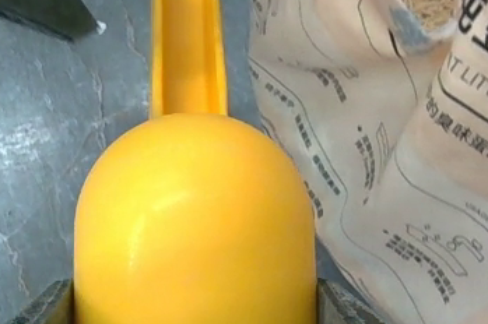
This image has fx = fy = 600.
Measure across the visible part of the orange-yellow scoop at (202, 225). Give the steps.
True size ≈ 5.4 cm
Endpoints: (76, 228), (312, 223)
Size in the image = √((312 - 76)² + (228 - 223)²) = 236 px
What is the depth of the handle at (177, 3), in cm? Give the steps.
True size ≈ 2.0 cm
Endpoints: (153, 3), (218, 3)
Size in the image = 218 - 153 = 65 px
Distance = focal length · true size / size in the image = 600 · 2.0 / 65 = 18.5 cm
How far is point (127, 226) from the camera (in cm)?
12.7
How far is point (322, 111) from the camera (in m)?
0.236
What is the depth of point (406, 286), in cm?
22.1
